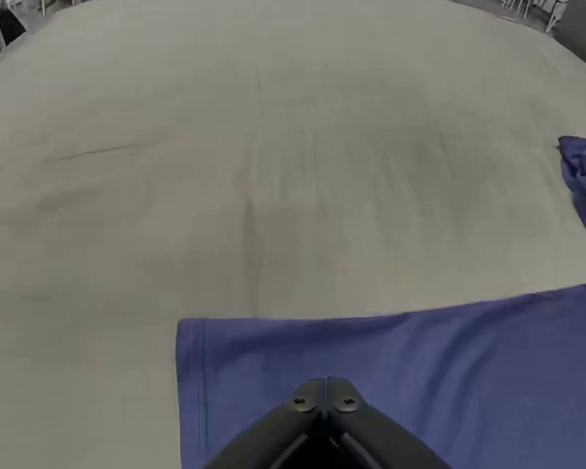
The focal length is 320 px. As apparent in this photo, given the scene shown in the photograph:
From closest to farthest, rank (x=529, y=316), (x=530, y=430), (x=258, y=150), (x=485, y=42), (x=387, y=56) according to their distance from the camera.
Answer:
1. (x=530, y=430)
2. (x=529, y=316)
3. (x=258, y=150)
4. (x=387, y=56)
5. (x=485, y=42)

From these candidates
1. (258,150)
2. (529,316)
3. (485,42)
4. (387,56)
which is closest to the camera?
(529,316)

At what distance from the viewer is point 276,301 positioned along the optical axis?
0.208 metres

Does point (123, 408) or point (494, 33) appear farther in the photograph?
point (494, 33)

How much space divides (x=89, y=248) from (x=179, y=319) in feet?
0.341

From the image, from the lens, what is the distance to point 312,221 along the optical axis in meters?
0.246

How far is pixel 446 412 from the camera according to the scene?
163 millimetres

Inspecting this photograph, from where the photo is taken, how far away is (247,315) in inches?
7.94

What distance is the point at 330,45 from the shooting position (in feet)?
1.506

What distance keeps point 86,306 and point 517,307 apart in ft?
1.060

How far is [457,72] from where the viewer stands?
440mm

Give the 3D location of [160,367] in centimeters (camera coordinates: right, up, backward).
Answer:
(-8.4, -8.2, -17.9)

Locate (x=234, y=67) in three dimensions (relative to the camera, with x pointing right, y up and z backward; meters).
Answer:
(-0.083, 0.227, -0.397)

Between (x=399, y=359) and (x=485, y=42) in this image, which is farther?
(x=485, y=42)

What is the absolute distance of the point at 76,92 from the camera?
1.231ft

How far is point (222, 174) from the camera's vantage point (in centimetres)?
27.4

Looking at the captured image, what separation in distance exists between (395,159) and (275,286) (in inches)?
6.84

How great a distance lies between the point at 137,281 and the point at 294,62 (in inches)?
14.07

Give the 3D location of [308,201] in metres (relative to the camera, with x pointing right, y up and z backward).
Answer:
(0.012, 0.027, -0.259)

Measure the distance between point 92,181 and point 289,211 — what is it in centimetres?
19.4

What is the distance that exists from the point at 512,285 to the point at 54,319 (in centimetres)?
35.5

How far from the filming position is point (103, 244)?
22.9 centimetres
